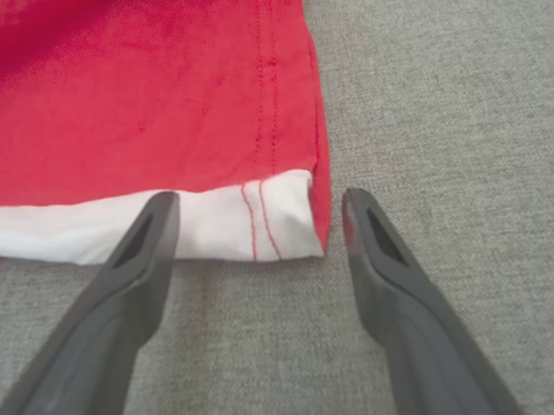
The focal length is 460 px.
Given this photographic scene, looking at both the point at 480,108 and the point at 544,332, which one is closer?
the point at 544,332

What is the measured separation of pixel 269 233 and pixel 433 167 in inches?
2.04

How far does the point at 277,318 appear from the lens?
11.5cm

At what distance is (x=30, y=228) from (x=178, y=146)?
0.052 metres

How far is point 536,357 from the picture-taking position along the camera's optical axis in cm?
9.8

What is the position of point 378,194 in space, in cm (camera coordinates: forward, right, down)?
(12.9, 2.9, -0.4)

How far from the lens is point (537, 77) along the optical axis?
14.3 cm

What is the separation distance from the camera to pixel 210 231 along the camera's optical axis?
0.123 m

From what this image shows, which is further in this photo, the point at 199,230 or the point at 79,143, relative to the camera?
the point at 79,143

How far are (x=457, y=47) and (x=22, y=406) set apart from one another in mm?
163

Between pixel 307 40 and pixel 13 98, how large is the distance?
0.116 meters

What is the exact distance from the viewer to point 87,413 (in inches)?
2.54

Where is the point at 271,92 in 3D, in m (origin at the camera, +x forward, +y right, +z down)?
(0.153, -0.002, -0.039)

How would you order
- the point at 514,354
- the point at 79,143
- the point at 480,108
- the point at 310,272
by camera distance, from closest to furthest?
1. the point at 514,354
2. the point at 310,272
3. the point at 480,108
4. the point at 79,143

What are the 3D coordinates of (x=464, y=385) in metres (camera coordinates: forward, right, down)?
(0.065, 0.027, 0.025)

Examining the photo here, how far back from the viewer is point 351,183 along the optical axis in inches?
5.21

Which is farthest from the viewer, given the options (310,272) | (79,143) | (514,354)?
(79,143)

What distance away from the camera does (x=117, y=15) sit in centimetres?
16.9

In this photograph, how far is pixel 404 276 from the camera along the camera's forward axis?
0.084m

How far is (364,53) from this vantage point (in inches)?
6.56

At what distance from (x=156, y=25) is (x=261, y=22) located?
0.040m

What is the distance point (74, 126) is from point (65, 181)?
2.3 centimetres

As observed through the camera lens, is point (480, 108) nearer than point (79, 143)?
Yes
